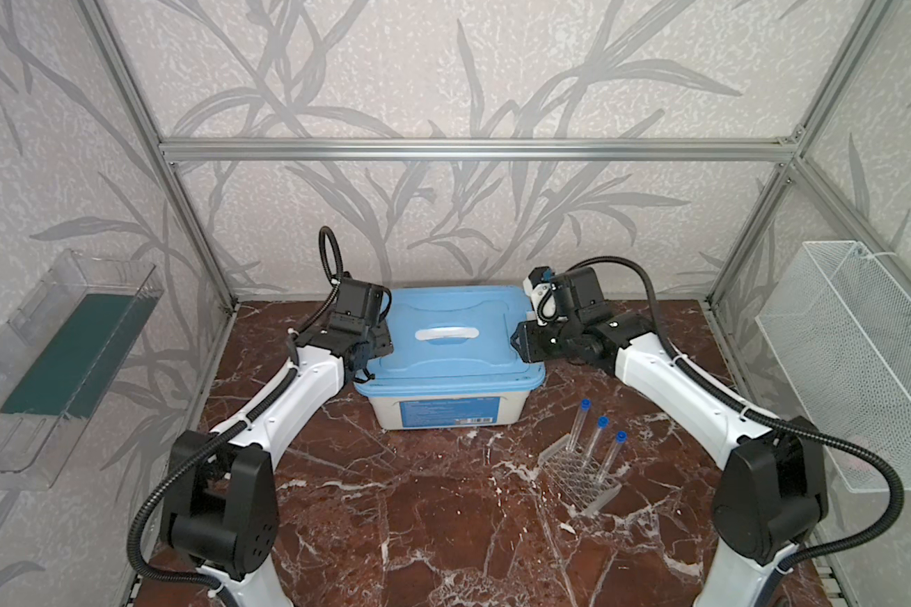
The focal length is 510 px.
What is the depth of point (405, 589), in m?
0.824
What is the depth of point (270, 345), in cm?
115.6
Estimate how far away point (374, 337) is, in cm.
83.5
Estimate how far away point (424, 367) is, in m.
0.888
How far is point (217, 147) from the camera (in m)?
0.958
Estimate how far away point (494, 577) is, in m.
0.837
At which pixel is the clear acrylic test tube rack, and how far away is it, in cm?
(584, 487), 90.7 cm
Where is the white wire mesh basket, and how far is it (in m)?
(895, 394), 0.636 m
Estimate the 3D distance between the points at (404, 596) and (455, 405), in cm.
32.2
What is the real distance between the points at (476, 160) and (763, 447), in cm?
74.8
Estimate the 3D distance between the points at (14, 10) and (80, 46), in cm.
12.0
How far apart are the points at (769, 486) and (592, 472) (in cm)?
46.9
